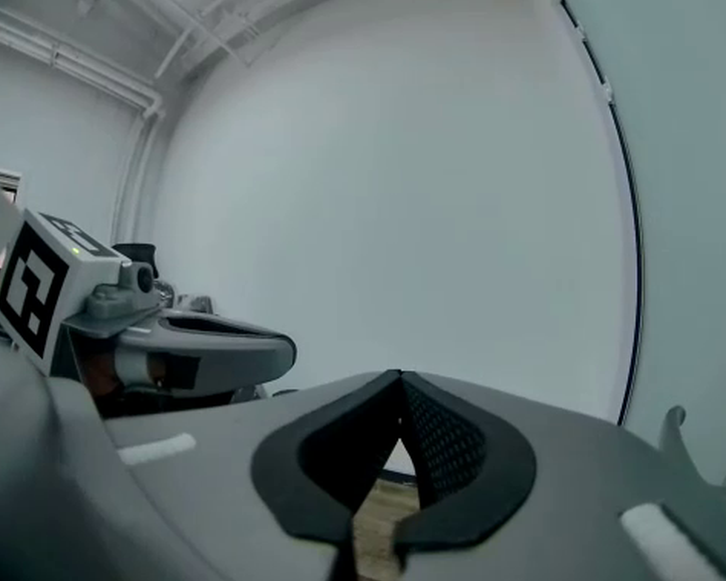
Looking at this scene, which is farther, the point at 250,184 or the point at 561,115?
the point at 250,184

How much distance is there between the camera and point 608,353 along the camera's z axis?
0.47 metres

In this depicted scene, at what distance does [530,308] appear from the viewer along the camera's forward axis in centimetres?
60.0

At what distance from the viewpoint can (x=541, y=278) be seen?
1.890 feet

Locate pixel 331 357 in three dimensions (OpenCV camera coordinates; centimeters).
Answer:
(-13.3, 27.9, 96.2)

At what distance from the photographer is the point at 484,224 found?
65.4 centimetres

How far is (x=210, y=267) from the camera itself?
1338mm

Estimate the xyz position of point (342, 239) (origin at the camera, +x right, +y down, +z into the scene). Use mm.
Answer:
(-84, -198, 905)

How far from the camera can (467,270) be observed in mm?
692

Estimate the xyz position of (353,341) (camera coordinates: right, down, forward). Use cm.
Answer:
(-4.1, 19.8, 91.0)

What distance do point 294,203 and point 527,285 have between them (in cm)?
99.8

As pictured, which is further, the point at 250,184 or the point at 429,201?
the point at 250,184

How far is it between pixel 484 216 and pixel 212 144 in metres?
1.85

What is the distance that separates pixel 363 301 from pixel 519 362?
0.59m

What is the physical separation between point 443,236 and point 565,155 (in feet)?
1.68

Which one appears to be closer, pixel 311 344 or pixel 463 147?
pixel 463 147

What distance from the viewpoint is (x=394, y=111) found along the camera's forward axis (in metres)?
0.78

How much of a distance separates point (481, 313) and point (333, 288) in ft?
1.85

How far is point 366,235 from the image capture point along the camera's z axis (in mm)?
855

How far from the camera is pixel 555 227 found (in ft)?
1.77

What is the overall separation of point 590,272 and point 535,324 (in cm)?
24.0
